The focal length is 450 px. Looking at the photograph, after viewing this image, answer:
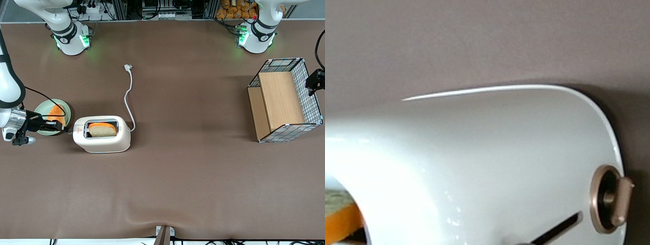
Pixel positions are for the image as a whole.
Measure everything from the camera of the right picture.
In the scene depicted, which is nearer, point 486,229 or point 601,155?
point 486,229

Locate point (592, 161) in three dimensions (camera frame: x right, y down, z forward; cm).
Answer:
(5.9, 2.2, 24.7)

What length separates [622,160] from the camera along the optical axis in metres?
0.29

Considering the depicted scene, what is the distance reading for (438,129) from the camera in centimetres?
19.7

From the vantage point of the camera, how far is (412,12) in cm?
38.9

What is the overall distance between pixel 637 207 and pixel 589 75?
0.304ft

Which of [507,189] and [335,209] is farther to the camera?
[335,209]

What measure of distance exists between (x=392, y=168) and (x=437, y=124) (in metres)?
0.03

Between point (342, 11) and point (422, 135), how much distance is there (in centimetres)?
30.2

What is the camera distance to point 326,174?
0.697ft

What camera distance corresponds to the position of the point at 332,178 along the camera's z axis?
8.30 inches

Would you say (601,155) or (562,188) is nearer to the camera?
(562,188)

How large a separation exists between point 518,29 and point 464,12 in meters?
0.05

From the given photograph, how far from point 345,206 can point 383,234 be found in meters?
0.05

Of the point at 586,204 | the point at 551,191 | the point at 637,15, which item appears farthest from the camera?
the point at 637,15

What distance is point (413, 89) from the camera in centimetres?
40.3

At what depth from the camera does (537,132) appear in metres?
0.23

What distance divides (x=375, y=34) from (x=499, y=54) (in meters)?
0.14

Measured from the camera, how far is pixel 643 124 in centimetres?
27.5

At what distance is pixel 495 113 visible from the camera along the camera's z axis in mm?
228

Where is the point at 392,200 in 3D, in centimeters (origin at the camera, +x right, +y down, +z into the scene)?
(-3.8, 3.1, 18.3)

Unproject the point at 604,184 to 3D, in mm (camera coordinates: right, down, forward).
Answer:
(67, 36, 251)

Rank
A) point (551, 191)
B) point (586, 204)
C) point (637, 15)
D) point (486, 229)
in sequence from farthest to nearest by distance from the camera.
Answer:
point (637, 15) → point (586, 204) → point (551, 191) → point (486, 229)
